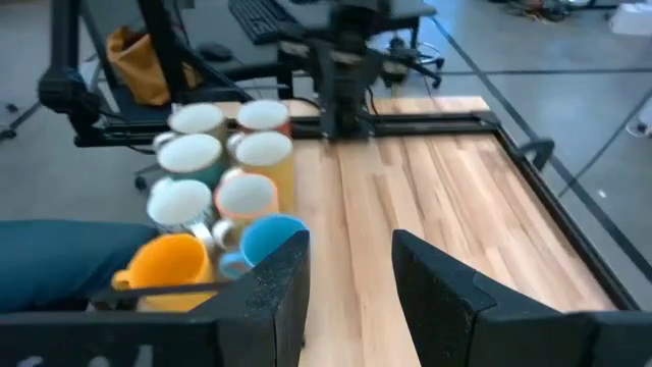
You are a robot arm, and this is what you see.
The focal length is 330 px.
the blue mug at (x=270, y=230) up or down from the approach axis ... down
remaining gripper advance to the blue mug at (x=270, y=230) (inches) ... 12
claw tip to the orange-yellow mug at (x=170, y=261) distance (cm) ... 37
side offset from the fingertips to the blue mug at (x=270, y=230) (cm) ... left: 9
